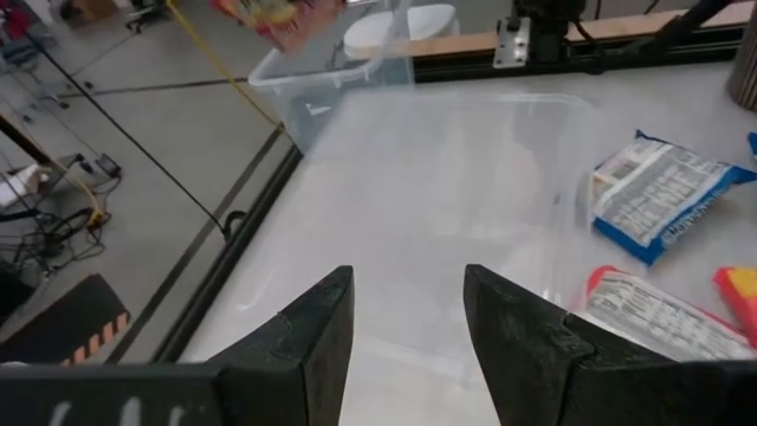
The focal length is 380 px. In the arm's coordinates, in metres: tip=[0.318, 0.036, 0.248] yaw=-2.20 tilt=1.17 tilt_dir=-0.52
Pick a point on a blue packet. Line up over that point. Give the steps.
Blue packet: at (658, 185)
Spot straight below the gripper: below the image
Error right in the image ≈ 0.218 m
Error up in the image ≈ 0.227 m
Image right, in the arm's axes = (cos(yaw), sin(yaw)) = (cos(-2.20), sin(-2.20)) = (-0.589, -0.808)
Image up, in the arm's axes = (-sin(yaw), cos(yaw)) = (0.808, -0.589)
Move = error right * image right + error up * image up = 0.218 * (-0.589, -0.808) + 0.227 * (0.808, -0.589) = (0.055, -0.310) m
Goal = tip + move = (0.318, 0.036) + (0.055, -0.310) = (0.373, -0.274) m
Length of the move = sqrt(0.055^2 + (-0.310)^2) = 0.315 m
Already lined up (within 0.02 m)? 0.315 >= 0.02, so no
